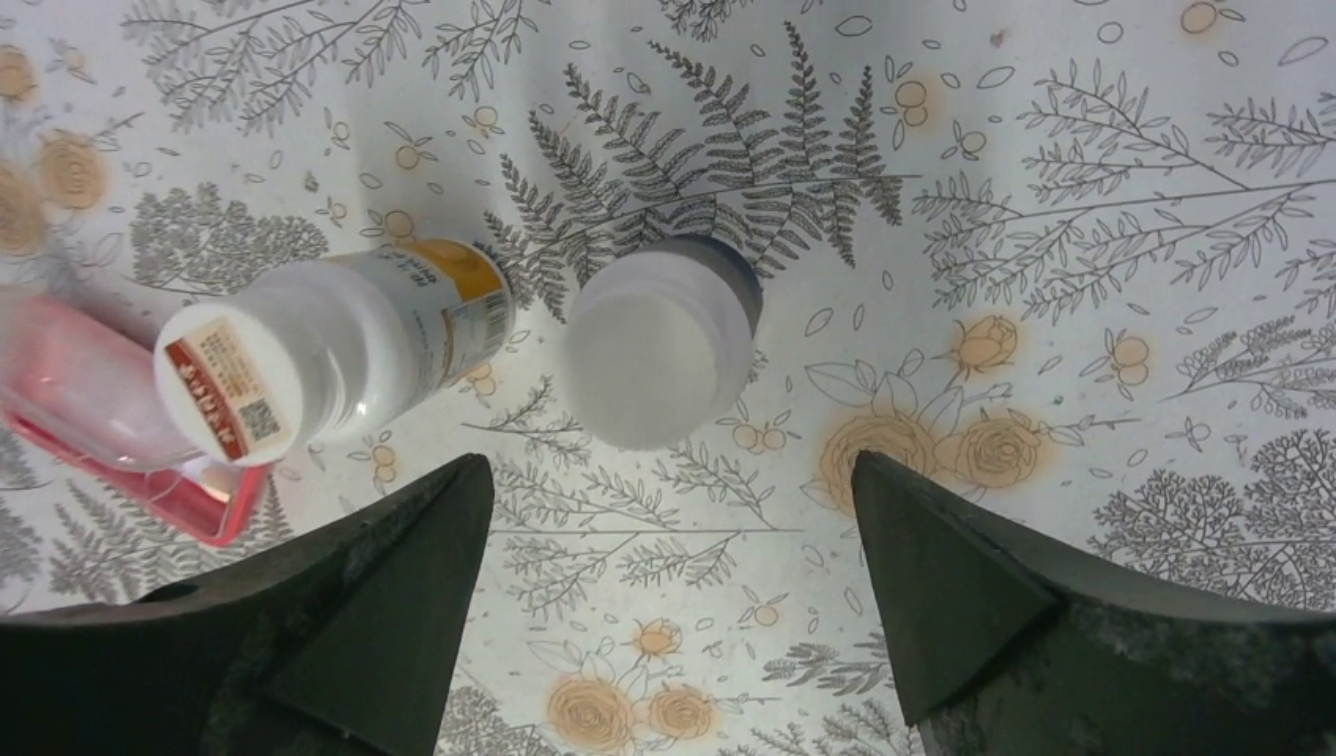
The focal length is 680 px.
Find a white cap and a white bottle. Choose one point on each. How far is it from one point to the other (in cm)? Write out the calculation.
White cap: at (656, 345), depth ≈ 15.4 cm
White bottle: at (298, 361), depth ≈ 15.2 cm
Offset across the image ≈ 8.0 cm
Depth offset = 15.4 - 15.2 = 0.2 cm
Straight-line distance = sqrt(offset across the image^2 + depth offset^2) = sqrt(8.0^2 + 0.2^2) = 8.0 cm
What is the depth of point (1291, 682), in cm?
4.7
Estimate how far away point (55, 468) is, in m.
0.32
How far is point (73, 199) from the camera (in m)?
0.27
